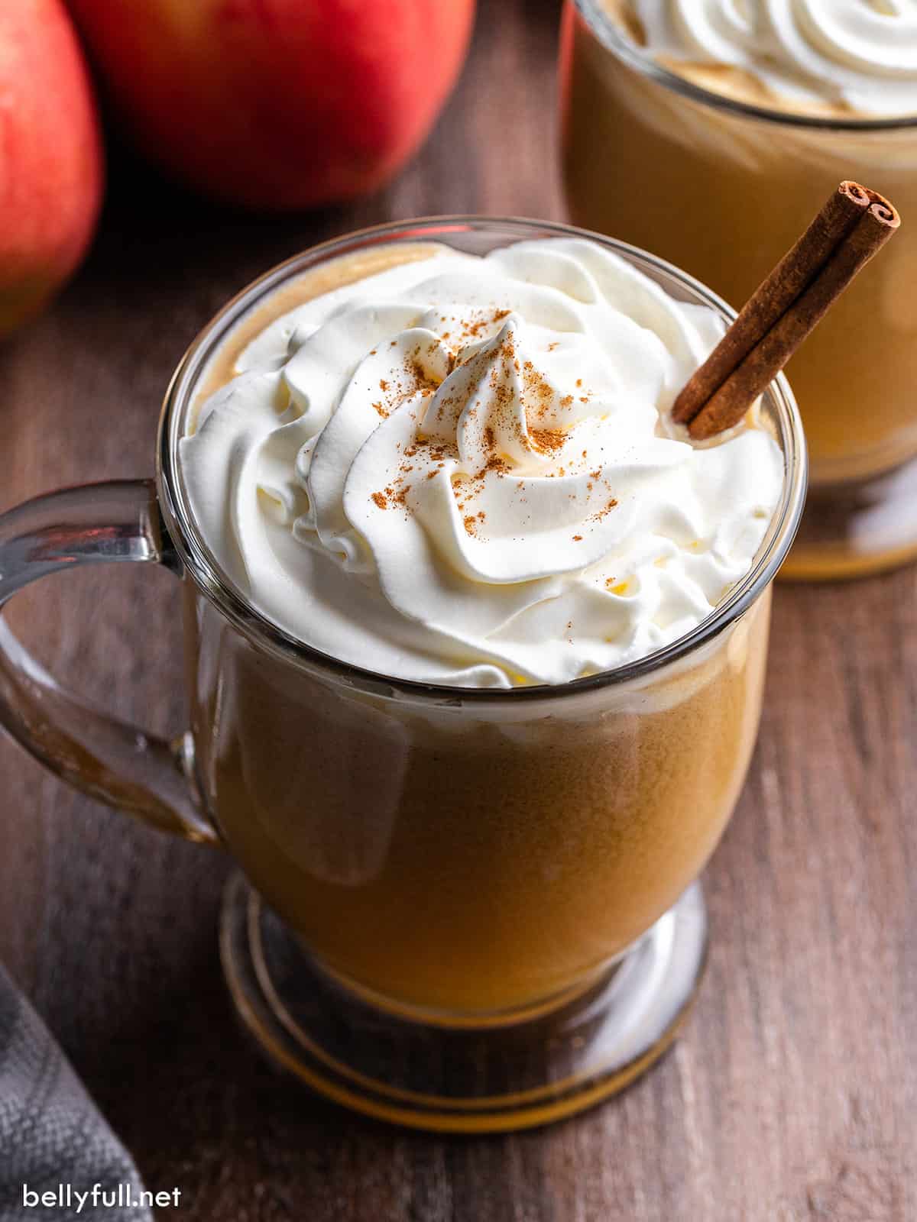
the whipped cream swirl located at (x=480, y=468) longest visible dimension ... 77 mm
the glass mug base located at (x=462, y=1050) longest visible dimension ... 69 mm
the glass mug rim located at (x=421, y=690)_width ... 83 mm
